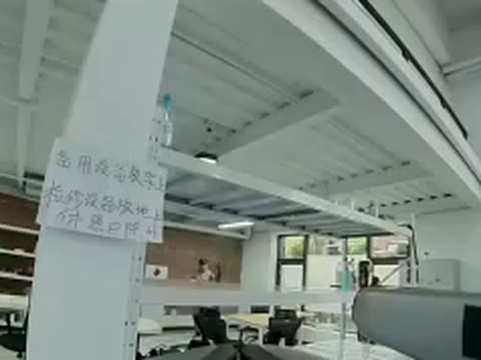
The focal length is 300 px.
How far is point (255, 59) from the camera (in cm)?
198.6
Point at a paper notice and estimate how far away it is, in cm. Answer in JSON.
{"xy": [100, 191], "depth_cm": 69.2}
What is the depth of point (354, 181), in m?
4.002
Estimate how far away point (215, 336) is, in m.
3.748
